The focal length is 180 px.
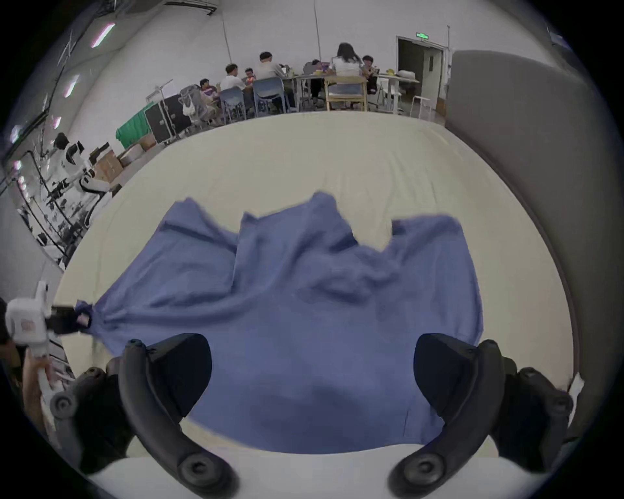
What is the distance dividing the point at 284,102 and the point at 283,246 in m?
2.932

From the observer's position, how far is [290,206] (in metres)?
0.346

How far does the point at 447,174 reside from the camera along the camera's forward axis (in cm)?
39.1

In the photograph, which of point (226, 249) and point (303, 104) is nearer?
point (226, 249)

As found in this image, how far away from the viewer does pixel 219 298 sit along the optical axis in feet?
0.780

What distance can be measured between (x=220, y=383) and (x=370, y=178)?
0.457m

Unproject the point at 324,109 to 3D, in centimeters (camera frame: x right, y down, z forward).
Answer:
(23.9, -268.6, 289.3)

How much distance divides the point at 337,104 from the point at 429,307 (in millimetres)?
3080

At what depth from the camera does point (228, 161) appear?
52.6 cm

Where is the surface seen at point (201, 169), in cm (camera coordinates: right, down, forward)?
(-38.4, -28.2, 53.2)

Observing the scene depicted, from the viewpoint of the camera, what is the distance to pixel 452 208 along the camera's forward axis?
311mm

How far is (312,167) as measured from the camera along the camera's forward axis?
0.432 meters

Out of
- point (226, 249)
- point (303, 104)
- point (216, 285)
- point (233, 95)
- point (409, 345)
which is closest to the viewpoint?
point (409, 345)

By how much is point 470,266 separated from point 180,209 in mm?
608

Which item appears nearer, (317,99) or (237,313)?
(237,313)

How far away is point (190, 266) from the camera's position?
27.7cm

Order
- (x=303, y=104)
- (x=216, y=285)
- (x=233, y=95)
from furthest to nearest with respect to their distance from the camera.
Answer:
1. (x=303, y=104)
2. (x=233, y=95)
3. (x=216, y=285)

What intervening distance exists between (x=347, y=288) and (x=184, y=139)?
158.6 centimetres

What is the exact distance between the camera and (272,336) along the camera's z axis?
202 mm

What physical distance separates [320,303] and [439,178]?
0.433m

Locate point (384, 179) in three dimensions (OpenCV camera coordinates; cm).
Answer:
(16.6, -16.1, 38.1)

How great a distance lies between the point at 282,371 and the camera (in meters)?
0.177

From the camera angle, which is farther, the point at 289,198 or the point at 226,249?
the point at 289,198
